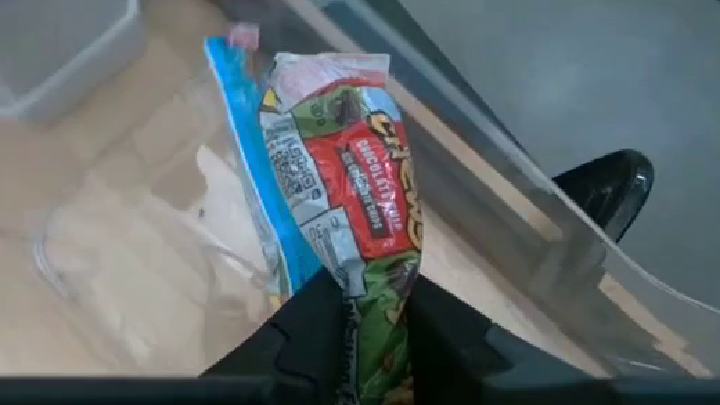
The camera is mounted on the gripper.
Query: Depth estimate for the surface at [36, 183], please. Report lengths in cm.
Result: Estimated at 19.5 centimeters.
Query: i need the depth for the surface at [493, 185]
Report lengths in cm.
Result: Depth: 21.1 centimeters.
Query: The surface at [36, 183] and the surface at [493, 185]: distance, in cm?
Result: It's about 21.1 centimeters.
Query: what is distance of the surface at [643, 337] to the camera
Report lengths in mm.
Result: 198 millimeters.
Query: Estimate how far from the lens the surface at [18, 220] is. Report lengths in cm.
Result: Roughly 19.1 centimeters.
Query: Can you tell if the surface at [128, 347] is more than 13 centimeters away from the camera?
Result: Yes.
